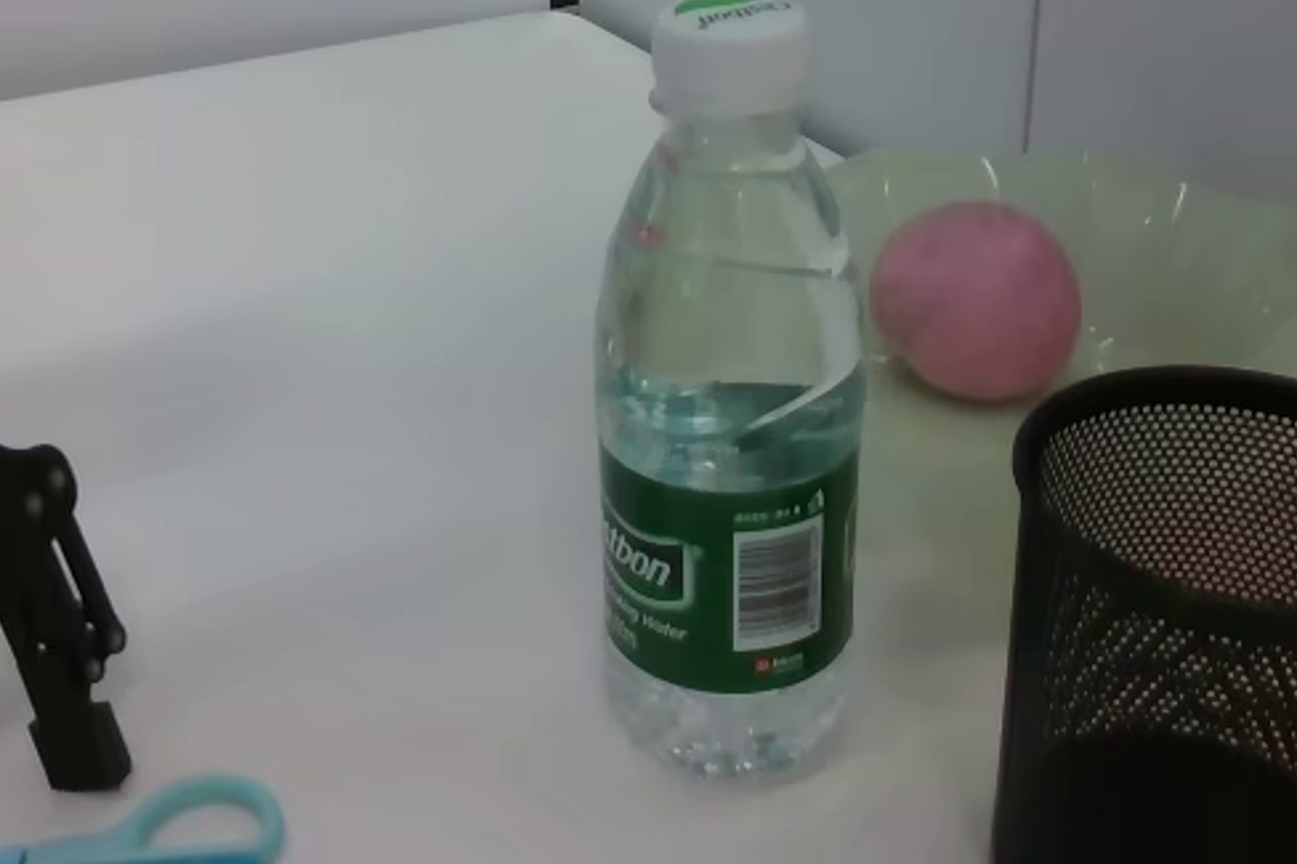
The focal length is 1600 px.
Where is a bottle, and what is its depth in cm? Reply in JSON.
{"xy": [729, 317], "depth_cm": 33.3}
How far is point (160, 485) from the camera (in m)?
0.498
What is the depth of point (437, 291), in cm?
61.7
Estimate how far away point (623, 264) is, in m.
0.341
